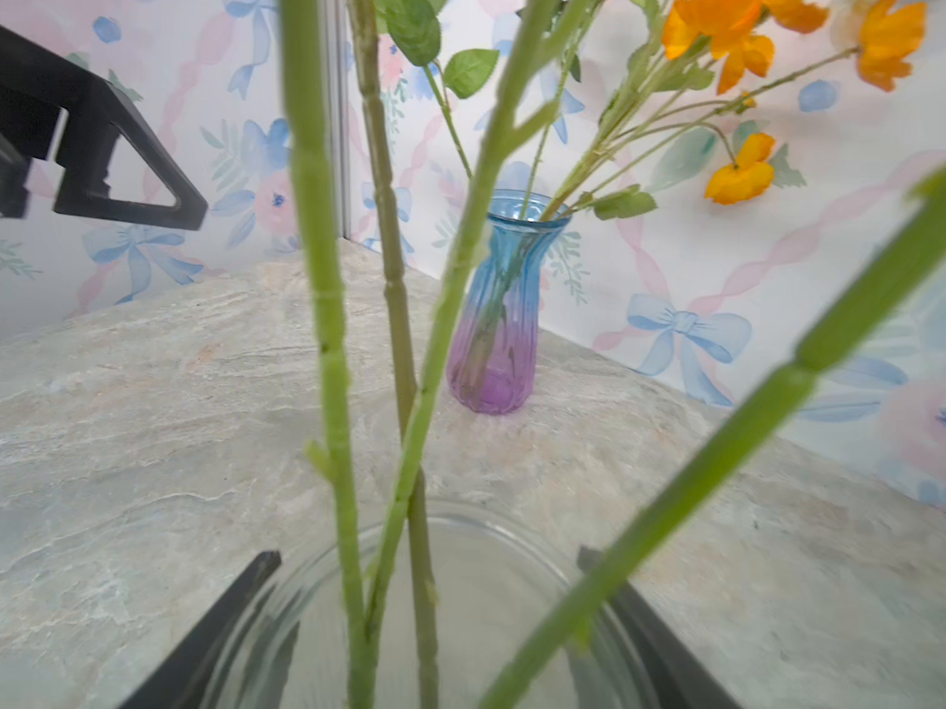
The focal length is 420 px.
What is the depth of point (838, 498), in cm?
43.4
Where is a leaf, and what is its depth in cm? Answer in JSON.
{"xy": [470, 66], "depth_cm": 34.8}
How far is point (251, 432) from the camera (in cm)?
44.7
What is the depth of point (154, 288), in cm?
71.4
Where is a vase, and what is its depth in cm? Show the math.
Position in the image: (491, 357)
Edge pixels: (467, 294), (537, 309)
Size in pixels = √((537 − 467)² + (309 − 294)²) = 72 px
Actual size ≈ 8.1 cm
Distance from the camera = focal length × actual size / size in pixels = 420 × 8.1 / 72 = 47.2 cm
